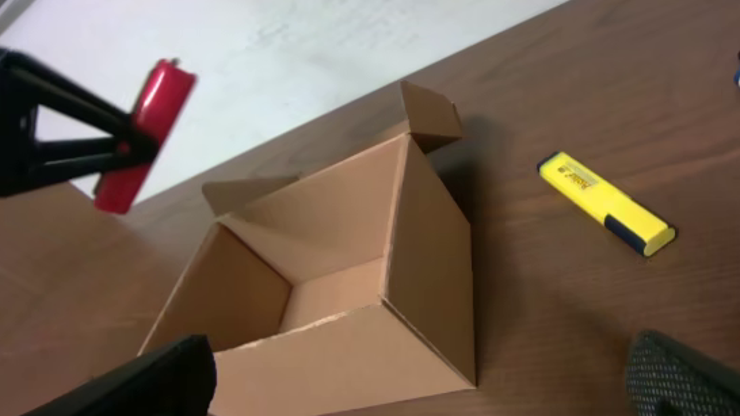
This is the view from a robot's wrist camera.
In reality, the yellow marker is 2.3 cm wide.
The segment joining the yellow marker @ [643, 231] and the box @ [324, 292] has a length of 26.2 cm.
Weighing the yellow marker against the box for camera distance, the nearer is the yellow marker.
